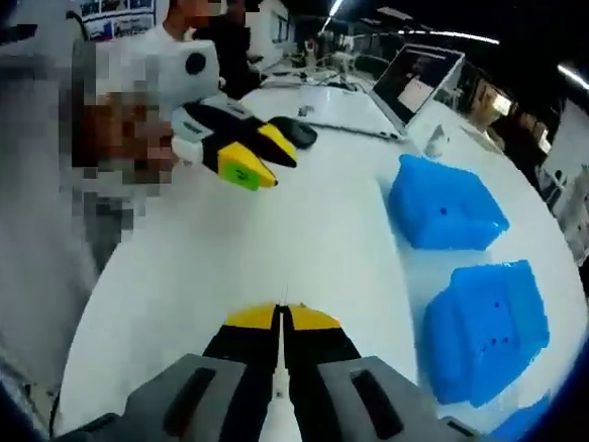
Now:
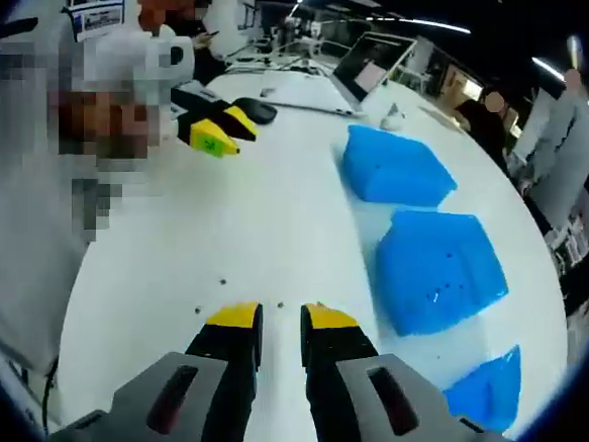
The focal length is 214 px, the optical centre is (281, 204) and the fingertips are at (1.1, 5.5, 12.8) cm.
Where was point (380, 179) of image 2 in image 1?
[437, 223]
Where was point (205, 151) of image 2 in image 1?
[237, 182]
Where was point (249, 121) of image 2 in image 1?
[287, 144]
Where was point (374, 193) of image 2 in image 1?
[428, 239]
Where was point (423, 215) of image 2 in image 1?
[482, 269]
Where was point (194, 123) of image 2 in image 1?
[222, 148]
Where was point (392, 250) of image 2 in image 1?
[445, 308]
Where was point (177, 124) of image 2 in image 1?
[201, 148]
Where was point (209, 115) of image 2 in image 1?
[240, 138]
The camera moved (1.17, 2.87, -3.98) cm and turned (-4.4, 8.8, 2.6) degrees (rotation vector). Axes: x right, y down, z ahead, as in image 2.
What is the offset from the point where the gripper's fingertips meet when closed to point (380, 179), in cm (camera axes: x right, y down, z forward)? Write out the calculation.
In image 1: (437, 223)
Lens distortion: too large to triangulate
Depth by eye ≈ 24.1 cm
Right of the camera ≈ 12.1 cm
Down from the camera ≈ -3.0 cm
From the fingertips = (right, down, depth) - fingertips = (12.1, -3.0, 24.1) - (1.1, 5.5, 12.8) = (11.0, -8.5, 11.3) cm
Between the fingers? no
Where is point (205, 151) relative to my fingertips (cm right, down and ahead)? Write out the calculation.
In image 1: (237, 182)
Lens distortion: too large to triangulate
Depth by eye ≈ 19.4 cm
Right of the camera ≈ -7.4 cm
Down from the camera ≈ -5.1 cm
From the fingertips = (right, down, depth) - fingertips = (-7.4, -5.1, 19.4) - (1.1, 5.5, 12.8) = (-8.5, -10.6, 6.6) cm
Between the fingers? no
